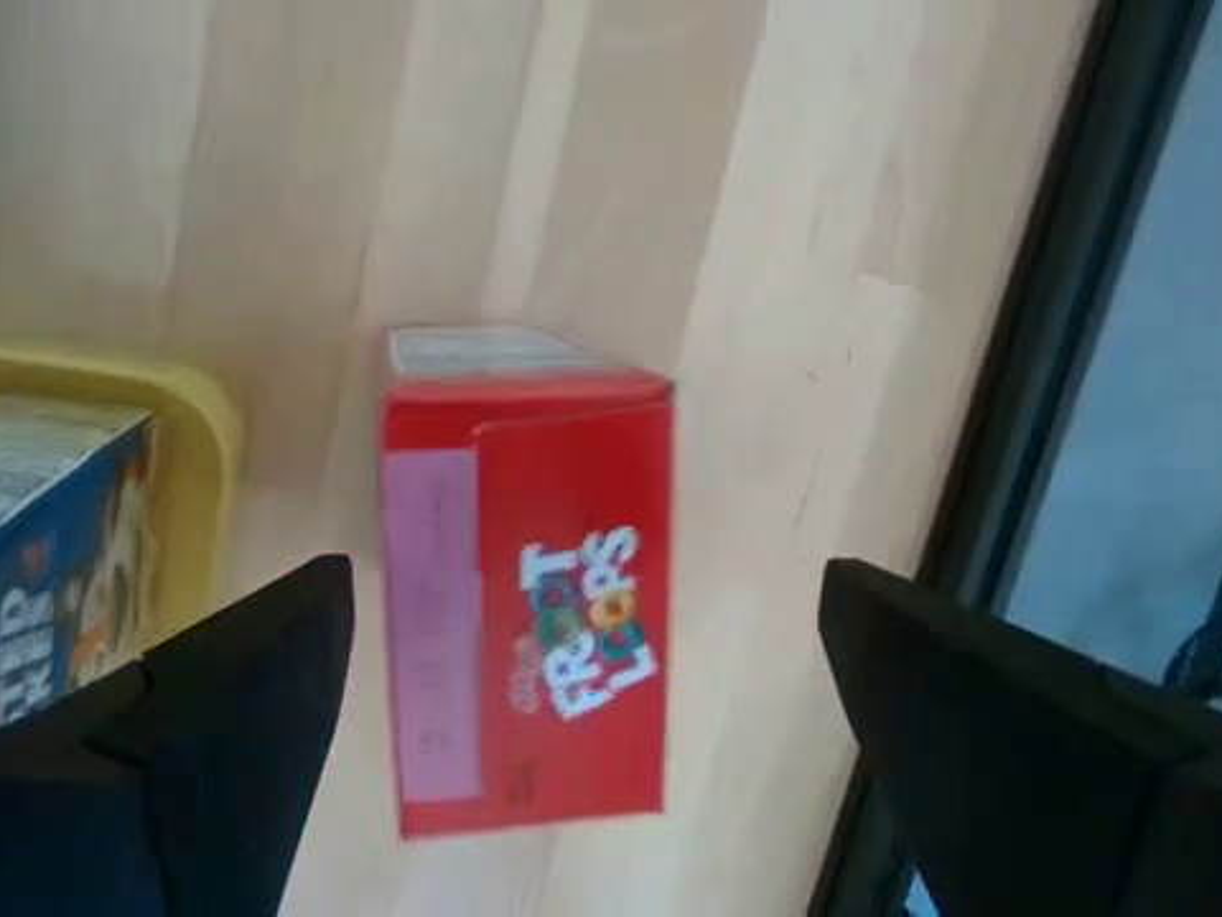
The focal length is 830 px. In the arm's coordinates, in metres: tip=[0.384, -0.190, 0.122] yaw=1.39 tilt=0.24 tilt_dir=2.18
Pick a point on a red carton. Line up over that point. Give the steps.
Red carton: pixel (525, 429)
Spot straight below the gripper: (578, 571)
Error right in the picture ≈ -0.008 m
Error up in the picture ≈ 0.021 m
Picture right, in the arm's axes = (cos(yaw), sin(yaw)) = (cos(1.39), sin(1.39)) = (0.180, 0.984)
Picture up, in the arm's axes = (-sin(yaw), cos(yaw)) = (-0.984, 0.180)
Move = error right * picture right + error up * picture up = -0.008 * (0.180, 0.984) + 0.021 * (-0.984, 0.180) = (-0.022, -0.004) m
Target = tip + move = (0.384, -0.190) + (-0.022, -0.004) = (0.362, -0.194) m
Length of the move = sqrt((-0.022)^2 + (-0.004)^2) = 0.022 m
Lined up to begin with (within 0.02 m)? 0.022 >= 0.02, so no
